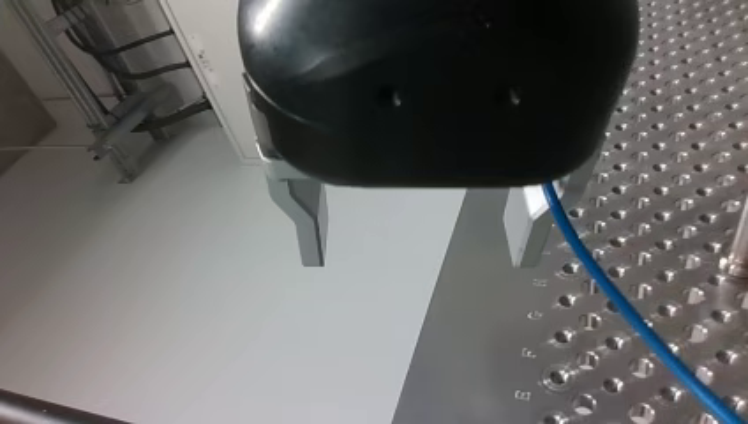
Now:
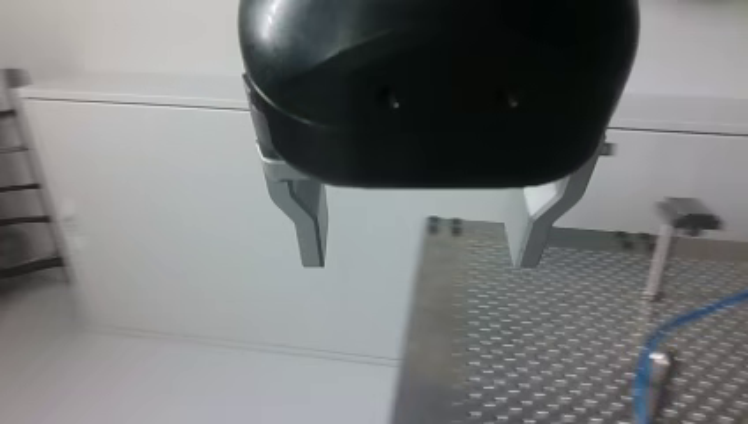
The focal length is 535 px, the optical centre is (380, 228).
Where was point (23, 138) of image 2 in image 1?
out of view
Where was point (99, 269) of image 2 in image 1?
[238, 103]
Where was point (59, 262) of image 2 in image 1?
[207, 105]
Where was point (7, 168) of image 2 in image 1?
[142, 18]
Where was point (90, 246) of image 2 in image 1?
[226, 80]
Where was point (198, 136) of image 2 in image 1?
out of view
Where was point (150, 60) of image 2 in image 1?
out of view
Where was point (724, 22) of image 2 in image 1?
out of view
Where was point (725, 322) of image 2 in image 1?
out of view
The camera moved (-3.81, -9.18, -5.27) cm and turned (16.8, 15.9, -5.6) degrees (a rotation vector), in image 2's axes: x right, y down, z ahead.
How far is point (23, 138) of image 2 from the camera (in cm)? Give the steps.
Same point in image 1: out of view, so can't triangulate
Estimated depth ≈ 155.9 cm
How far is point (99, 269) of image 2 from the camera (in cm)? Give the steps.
Same point in image 1: (238, 103)
Lens distortion: small
Without the rotation = (238, 103) rotated by (-16.8, -15.9, 5.6) degrees = (75, 236)
Parallax in y = 236 - 269 = -33 px
Pixels from centre = 236 - 228 = 8 px
Depth = (focal length · move down - pixels from centre · move ahead) / parallax = (535 · (-9.18) - 8 · (-5.27)) / (-33) = (-4911.3 - (-42.16)) / (-33) = -4869.14 / (-33) = 147.5 cm
